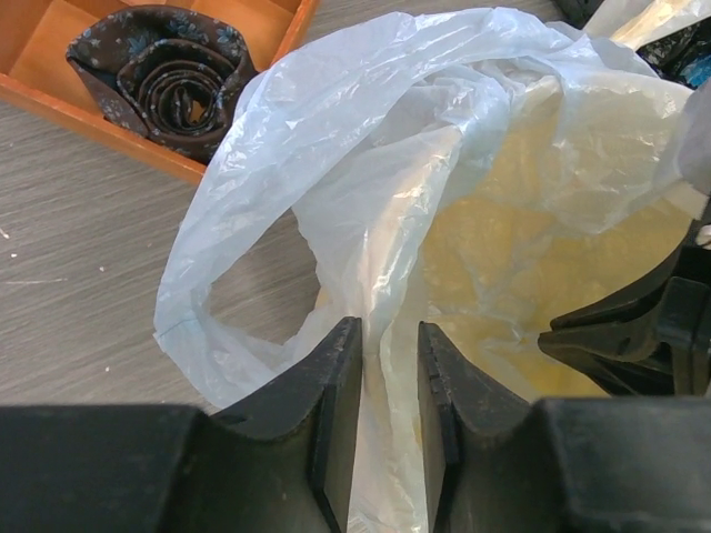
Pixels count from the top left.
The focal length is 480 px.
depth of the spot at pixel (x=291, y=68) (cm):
17.2
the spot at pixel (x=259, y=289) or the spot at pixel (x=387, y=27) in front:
spot at pixel (x=387, y=27)
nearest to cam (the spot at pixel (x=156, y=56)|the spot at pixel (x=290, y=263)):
spot at pixel (x=156, y=56)
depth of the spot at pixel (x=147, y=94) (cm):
34.6
